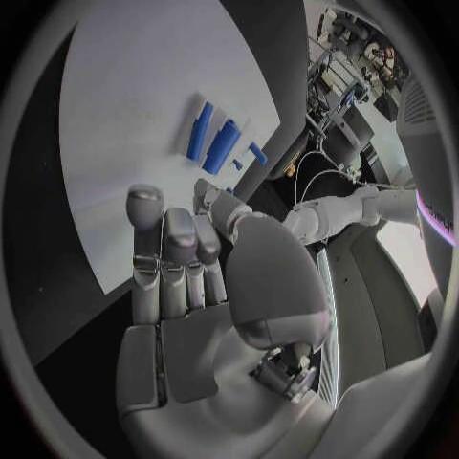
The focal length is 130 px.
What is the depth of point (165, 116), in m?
0.093
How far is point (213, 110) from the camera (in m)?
0.113
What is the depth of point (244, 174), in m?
0.395
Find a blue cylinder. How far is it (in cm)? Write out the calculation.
Location: (225, 139)
Opposite edges: (206, 171), (234, 123)
Span in the image = sqrt((234 - 206)^2 + (171 - 123)^2) = 56 px
True span: about 6.1 cm
Depth = focal length * true span / span in the image = 130 * 6.1 / 56 = 14.2 cm
